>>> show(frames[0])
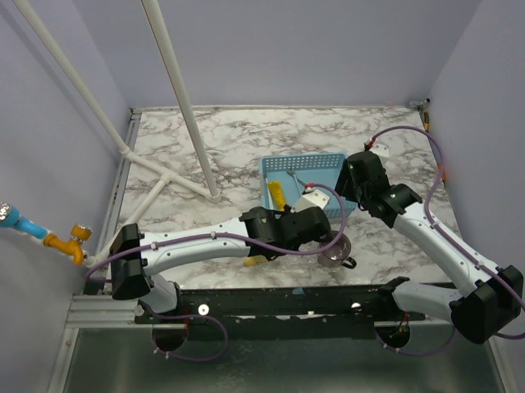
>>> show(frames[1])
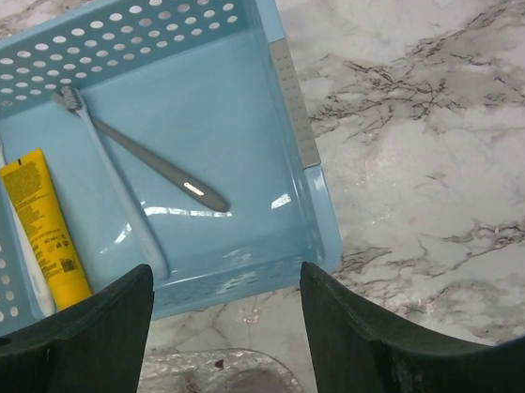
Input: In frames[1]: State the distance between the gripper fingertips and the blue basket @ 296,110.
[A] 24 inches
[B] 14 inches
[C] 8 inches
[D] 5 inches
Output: D
